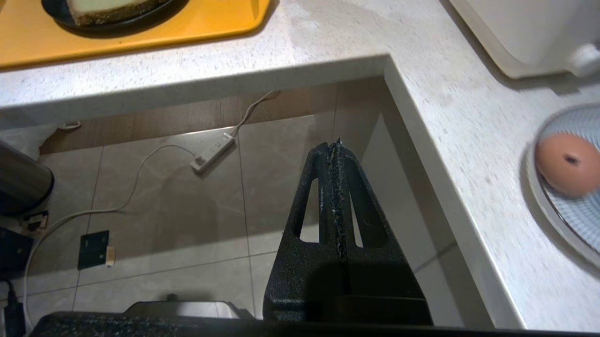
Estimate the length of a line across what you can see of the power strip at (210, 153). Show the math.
Physical size ≈ 20.7 cm
Endpoints: (193, 169), (230, 135)
Size in pixels = √((230 - 193)² + (169 - 135)²) = 50 px
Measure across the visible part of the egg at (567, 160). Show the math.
Physical size ≈ 5.1 cm
Endpoints: (567, 134), (567, 194)
Size in pixels = 194 - 134 = 60 px
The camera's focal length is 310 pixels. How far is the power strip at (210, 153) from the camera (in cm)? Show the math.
Depth = focal length · physical size / size in pixels = 310 · 20.7 / 50 = 128.3 cm
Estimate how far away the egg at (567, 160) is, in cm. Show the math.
Depth = focal length · physical size / size in pixels = 310 · 5.1 / 60 = 26.4 cm
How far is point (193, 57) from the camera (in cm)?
38.1
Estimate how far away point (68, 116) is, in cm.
37.4
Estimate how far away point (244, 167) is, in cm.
124.7
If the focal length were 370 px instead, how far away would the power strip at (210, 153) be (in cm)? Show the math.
Depth = focal length · physical size / size in pixels = 370 · 20.7 / 50 = 153.2 cm
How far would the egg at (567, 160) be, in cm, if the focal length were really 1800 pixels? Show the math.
Depth = focal length · physical size / size in pixels = 1800 · 5.1 / 60 = 153.0 cm
